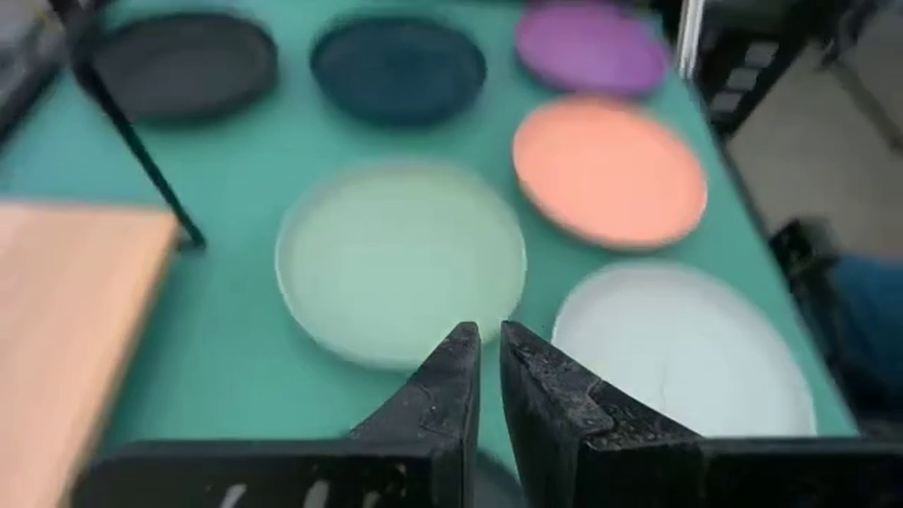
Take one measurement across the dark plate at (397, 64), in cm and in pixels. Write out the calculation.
True span ≈ 19.4 cm
Opposite edges: (312, 70), (486, 70)
Span in the image = 486 - 312 = 174 px
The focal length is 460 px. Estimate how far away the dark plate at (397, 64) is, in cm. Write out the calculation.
Distance from the camera = focal length × true span / span in the image = 460 × 19.4 / 174 = 51.3 cm
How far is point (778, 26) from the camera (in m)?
0.653
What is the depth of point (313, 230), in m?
0.398
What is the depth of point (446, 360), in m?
0.079
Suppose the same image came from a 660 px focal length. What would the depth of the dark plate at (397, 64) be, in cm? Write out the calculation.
Distance from the camera = focal length × true span / span in the image = 660 × 19.4 / 174 = 73.6 cm
